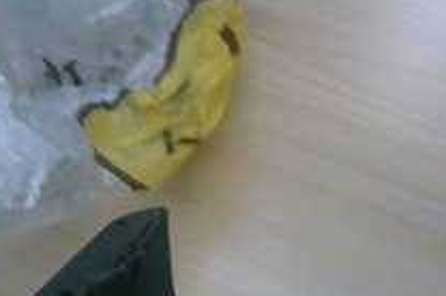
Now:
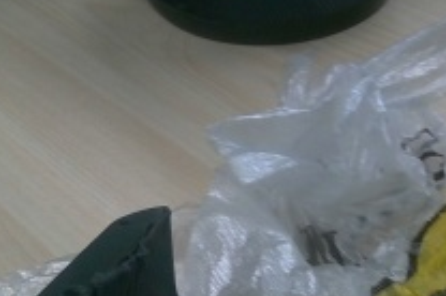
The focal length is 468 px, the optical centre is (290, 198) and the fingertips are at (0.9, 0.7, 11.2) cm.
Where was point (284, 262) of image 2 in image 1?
out of view
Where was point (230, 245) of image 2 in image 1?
out of view
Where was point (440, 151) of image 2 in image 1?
out of view
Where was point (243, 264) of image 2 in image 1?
out of view
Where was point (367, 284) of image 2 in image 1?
[100, 97]
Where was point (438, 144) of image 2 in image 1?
out of view
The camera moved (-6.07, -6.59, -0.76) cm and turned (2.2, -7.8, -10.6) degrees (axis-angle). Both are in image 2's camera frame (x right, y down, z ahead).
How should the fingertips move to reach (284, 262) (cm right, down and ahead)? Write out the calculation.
In image 1: out of view, so can't triangulate
Estimated depth ≈ 13.6 cm
Right of the camera = (x - centre x) × depth / focal length = (284 - 290) × 13.6 / 468 = -0.2 cm
Down from the camera = (y - centre y) × depth / focal length = (262 - 198) × 13.6 / 468 = 1.9 cm
From the fingertips = (right, down, depth) - fingertips = (-0.2, 1.9, 13.6) - (0.9, 0.7, 11.2) = (-1.1, 1.2, 2.4) cm
Between the fingers? no
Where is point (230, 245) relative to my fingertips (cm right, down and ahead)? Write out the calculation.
In image 1: out of view, so can't triangulate
Estimated depth ≈ 13.5 cm
Right of the camera = (x - centre x) × depth / focal length = (230 - 290) × 13.5 / 468 = -1.7 cm
Down from the camera = (y - centre y) × depth / focal length = (245 - 198) × 13.5 / 468 = 1.4 cm
From the fingertips = (right, down, depth) - fingertips = (-1.7, 1.4, 13.5) - (0.9, 0.7, 11.2) = (-2.6, 0.7, 2.3) cm
Between the fingers? no
